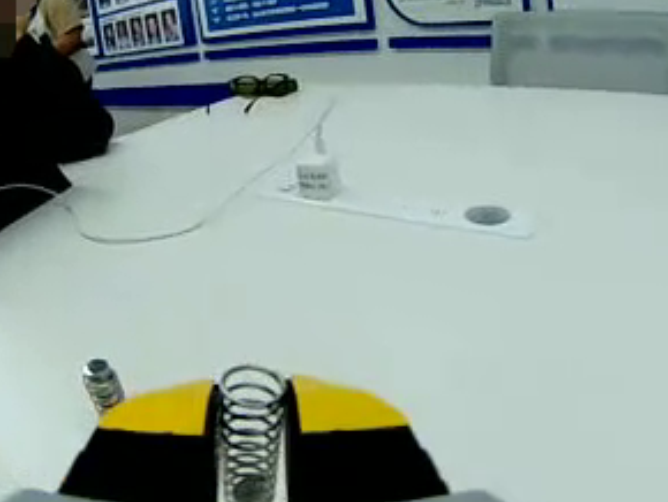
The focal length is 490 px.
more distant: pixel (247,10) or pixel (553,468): pixel (247,10)
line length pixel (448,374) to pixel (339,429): 17.7cm
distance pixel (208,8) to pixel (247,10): 31.5cm
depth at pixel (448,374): 25.5cm
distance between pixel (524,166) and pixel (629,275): 23.3cm
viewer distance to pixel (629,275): 30.4cm
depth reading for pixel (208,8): 254.8cm
